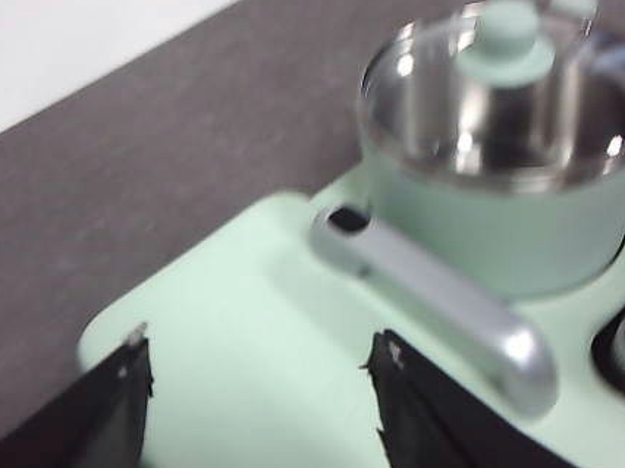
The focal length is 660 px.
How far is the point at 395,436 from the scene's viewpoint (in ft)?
0.35

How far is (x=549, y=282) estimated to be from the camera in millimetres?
376

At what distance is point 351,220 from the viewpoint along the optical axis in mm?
347

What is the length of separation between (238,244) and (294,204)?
0.04 m

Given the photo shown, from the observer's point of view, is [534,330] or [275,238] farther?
[275,238]

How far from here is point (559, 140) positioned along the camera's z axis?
0.44 meters

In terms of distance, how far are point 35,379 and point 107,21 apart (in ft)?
1.34

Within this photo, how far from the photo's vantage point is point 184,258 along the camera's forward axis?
1.302 feet

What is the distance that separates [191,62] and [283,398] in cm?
48.8

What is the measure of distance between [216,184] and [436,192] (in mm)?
275

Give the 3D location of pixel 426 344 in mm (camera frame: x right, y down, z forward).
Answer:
(54, 53, 331)

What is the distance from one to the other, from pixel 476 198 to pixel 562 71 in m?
0.15

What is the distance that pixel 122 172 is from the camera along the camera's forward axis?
1.965 feet

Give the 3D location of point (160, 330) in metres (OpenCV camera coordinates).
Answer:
(-0.083, 0.053, 0.361)

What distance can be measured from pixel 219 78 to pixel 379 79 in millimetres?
323

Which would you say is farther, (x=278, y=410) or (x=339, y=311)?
(x=339, y=311)

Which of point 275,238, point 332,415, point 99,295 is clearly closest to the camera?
point 332,415

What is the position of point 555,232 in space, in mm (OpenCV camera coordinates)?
(121, -1, 347)

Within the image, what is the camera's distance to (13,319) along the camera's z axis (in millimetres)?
496

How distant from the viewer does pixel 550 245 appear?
0.35 m

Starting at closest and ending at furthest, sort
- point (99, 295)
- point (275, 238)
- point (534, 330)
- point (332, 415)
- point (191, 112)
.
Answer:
point (534, 330) < point (332, 415) < point (275, 238) < point (99, 295) < point (191, 112)

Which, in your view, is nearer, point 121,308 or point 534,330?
point 534,330

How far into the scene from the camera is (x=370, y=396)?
31.8 centimetres
